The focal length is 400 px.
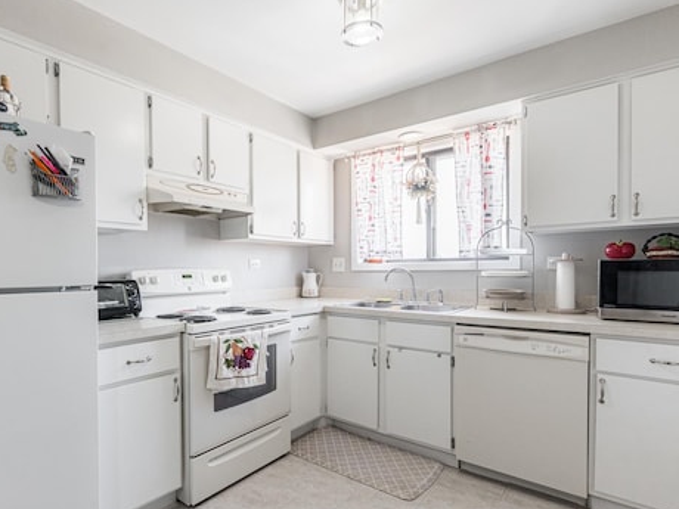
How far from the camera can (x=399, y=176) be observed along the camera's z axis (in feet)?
11.5

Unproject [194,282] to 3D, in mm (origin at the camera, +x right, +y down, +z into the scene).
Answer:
(-1040, 201, 2710)

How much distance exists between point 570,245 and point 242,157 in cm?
226

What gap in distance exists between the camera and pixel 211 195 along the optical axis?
2.42 m

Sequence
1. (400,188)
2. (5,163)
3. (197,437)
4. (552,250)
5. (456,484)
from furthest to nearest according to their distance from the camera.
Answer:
(400,188), (552,250), (456,484), (197,437), (5,163)

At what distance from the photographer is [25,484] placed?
118 centimetres

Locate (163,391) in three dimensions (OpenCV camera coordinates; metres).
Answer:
(-0.88, 0.68, 1.86)

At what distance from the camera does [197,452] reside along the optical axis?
77.1 inches

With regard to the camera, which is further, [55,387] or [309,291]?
[309,291]

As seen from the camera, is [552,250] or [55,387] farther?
[552,250]

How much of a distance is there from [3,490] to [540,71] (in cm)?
329

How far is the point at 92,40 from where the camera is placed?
199 cm

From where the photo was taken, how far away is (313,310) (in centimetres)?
293

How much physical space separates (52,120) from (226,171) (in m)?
1.10

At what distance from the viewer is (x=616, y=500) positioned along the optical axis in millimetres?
2068

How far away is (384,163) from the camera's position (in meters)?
3.58

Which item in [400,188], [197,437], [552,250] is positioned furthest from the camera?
[400,188]

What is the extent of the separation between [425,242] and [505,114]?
42.0 inches

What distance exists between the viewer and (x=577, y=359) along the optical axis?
216 centimetres

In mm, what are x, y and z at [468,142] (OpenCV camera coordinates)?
(925, -821, 3154)

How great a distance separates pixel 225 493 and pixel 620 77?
3.12 metres

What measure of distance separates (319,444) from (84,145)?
2.36 metres

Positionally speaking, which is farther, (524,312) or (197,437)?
(524,312)
